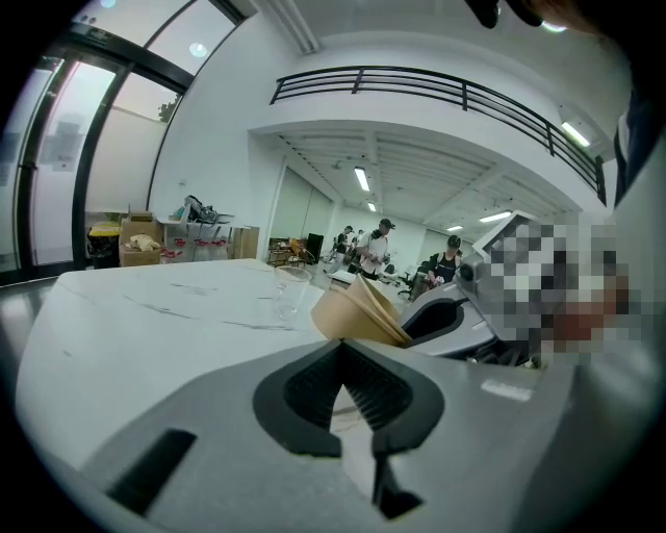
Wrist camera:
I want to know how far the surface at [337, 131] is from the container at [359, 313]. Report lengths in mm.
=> 3105mm.
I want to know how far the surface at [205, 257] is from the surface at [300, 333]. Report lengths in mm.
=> 2182mm.
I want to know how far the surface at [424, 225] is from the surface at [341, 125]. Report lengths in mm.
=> 4145mm.
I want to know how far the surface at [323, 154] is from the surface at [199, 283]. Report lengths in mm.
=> 3802mm.
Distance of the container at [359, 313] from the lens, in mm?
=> 131mm.
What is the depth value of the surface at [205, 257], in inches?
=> 68in.
